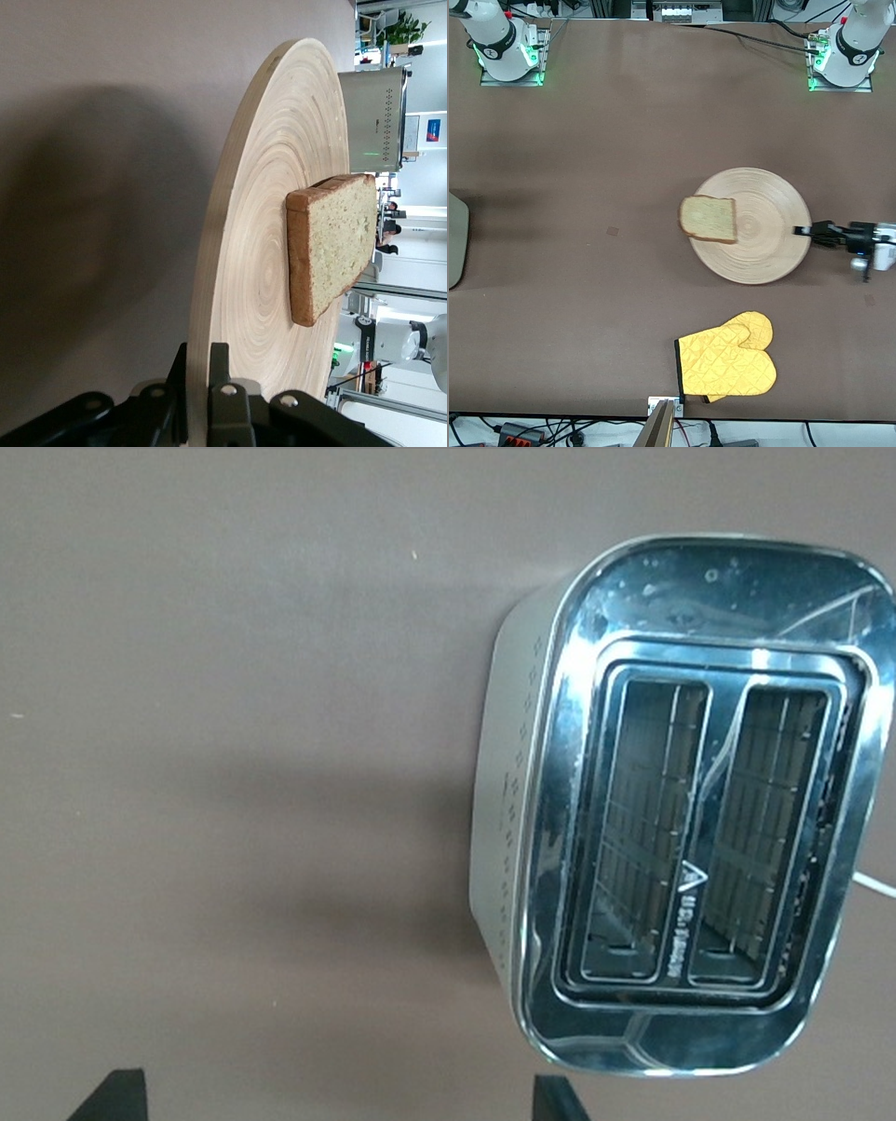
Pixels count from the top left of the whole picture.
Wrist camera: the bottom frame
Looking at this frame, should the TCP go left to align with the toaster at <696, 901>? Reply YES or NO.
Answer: NO
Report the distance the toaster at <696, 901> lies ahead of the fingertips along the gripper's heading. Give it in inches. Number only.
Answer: 5.4
